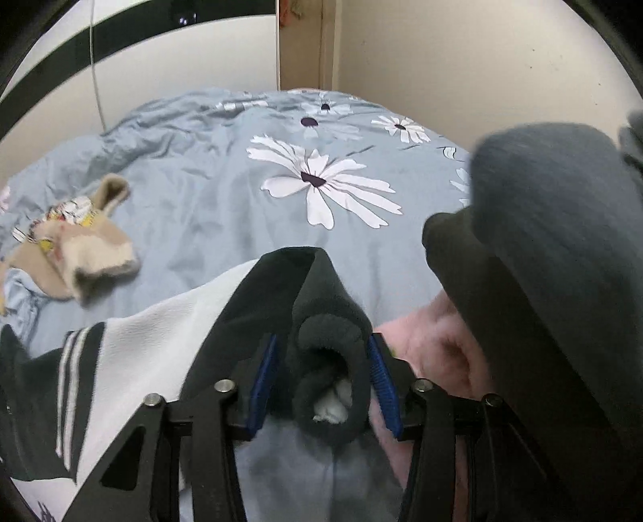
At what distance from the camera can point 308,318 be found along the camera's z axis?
10.5 centimetres

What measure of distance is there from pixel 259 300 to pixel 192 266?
11.1cm

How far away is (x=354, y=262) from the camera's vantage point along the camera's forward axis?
0.732 feet

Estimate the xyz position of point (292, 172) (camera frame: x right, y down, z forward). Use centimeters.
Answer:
(-3.3, -13.2, 29.9)

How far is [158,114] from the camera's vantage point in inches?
19.36

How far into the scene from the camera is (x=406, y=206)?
27.7 cm

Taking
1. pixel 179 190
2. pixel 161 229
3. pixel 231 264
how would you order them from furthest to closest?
1. pixel 179 190
2. pixel 161 229
3. pixel 231 264

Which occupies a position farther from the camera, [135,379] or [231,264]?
[231,264]

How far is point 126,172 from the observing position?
0.39 m

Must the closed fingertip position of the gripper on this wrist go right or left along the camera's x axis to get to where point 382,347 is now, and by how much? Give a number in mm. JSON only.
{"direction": "right", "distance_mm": 25}

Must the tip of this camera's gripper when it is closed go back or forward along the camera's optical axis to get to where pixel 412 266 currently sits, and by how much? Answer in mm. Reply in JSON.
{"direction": "forward", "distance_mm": 93}

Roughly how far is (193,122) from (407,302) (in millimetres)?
655

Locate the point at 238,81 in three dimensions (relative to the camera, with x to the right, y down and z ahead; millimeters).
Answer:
(-434, -1056, 995)

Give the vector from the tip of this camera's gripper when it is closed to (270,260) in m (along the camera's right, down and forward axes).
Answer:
(-0.029, -0.044, 0.014)

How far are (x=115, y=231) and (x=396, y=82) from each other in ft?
7.52

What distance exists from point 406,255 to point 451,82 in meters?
1.81

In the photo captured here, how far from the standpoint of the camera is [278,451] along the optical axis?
133 millimetres

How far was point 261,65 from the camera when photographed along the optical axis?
3.195ft

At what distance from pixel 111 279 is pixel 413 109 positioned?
7.169 feet

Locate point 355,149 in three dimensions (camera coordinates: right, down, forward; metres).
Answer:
(0.063, -0.209, 0.374)

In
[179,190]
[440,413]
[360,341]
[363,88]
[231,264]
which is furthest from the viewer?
[363,88]

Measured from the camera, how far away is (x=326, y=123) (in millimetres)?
467

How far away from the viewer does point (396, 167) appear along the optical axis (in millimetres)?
338

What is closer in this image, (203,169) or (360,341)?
(360,341)

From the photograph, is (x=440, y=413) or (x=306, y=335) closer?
(x=440, y=413)

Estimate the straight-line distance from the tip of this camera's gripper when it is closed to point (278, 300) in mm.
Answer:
32

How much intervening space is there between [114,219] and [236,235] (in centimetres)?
27.4
